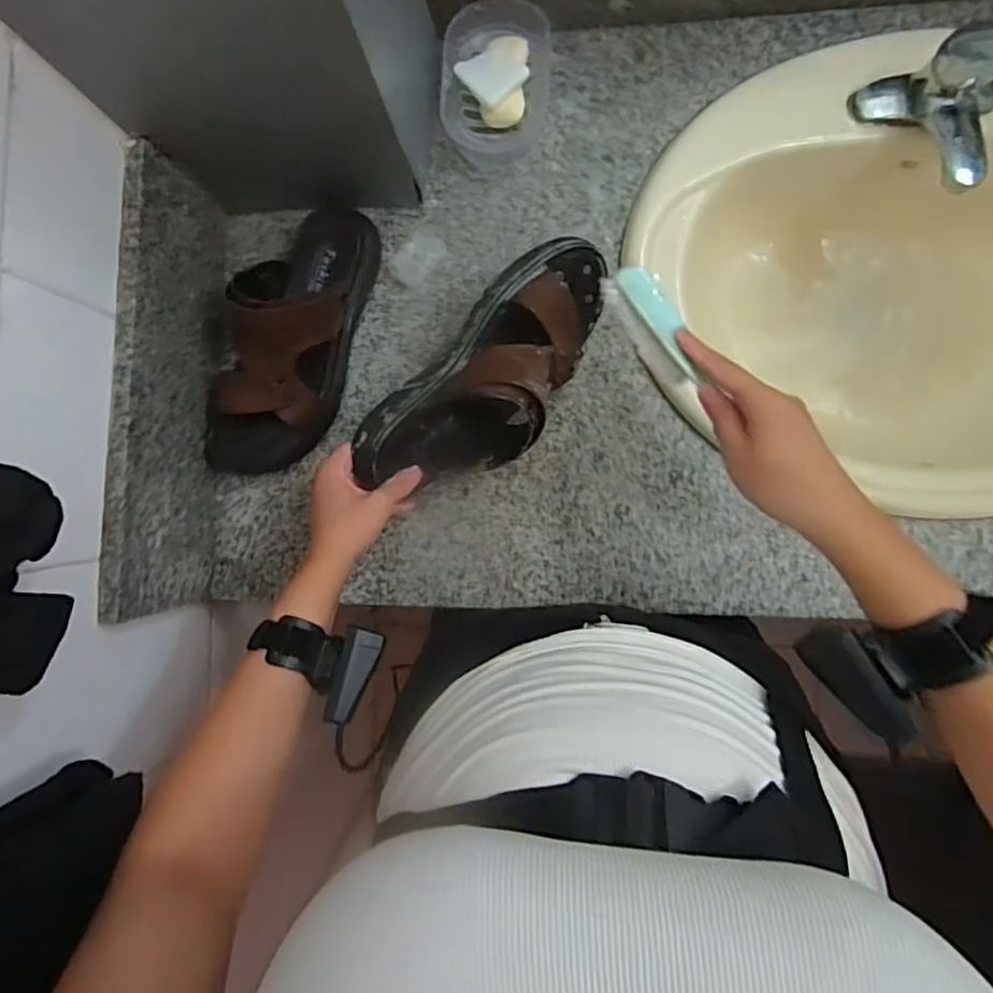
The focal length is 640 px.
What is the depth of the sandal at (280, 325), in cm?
63.4
